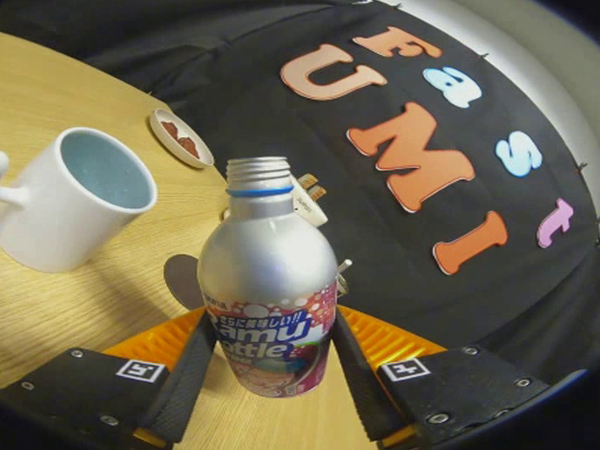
The span of the bottle at pixel (268, 268) from edge to edge is 2.4 in.
The camera depth at the small plate at pixel (159, 116) is 20.5 in.
Looking at the bottle at pixel (268, 268) and the white mug at pixel (95, 179), the camera sits closer to the bottle.
